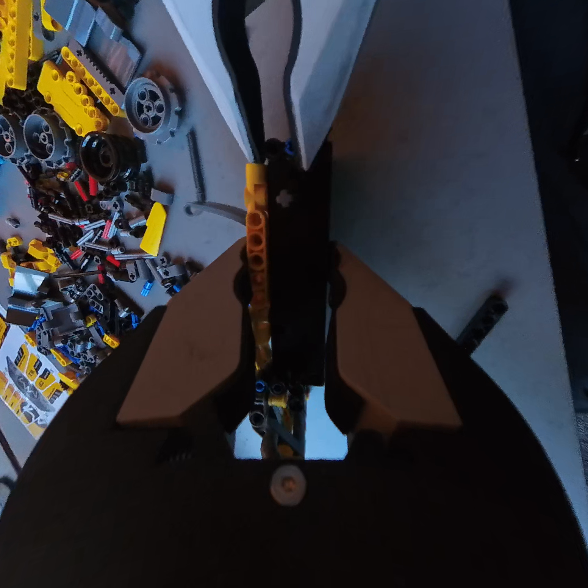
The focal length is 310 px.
Q: Camera-to-pixel (51, 337) range?
A: 11.0 in
Q: Camera-to-pixel (38, 137) range?
A: 8.3 in
Q: Camera-to-pixel (390, 146) range?
A: 5.9 in
Q: Camera-to-pixel (250, 134) range?
A: 3.7 in
Q: Camera-to-pixel (232, 238) range?
A: 7.8 in
Q: Camera-to-pixel (90, 7) range?
A: 6.5 in
Q: Pixel (51, 337) and pixel (390, 146): distance?
A: 12.6 in
